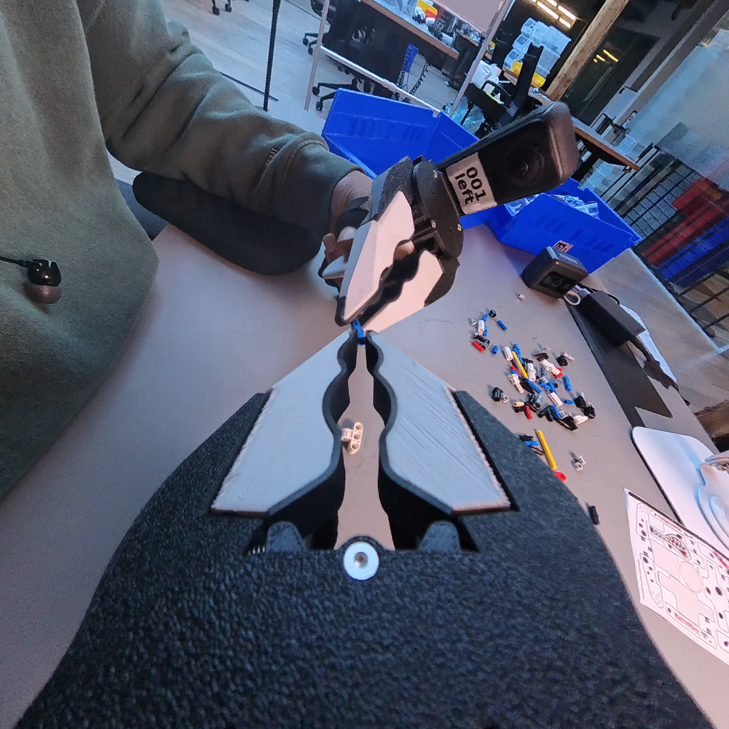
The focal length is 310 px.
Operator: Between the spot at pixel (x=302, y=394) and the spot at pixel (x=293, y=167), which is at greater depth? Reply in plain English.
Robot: The spot at pixel (x=293, y=167) is deeper.
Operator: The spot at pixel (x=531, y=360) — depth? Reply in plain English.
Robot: Looks like 39.5cm.
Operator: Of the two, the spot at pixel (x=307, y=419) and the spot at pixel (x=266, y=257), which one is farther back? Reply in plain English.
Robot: The spot at pixel (x=266, y=257) is more distant.
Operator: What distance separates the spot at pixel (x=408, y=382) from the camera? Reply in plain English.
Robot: Depth: 10.1cm.
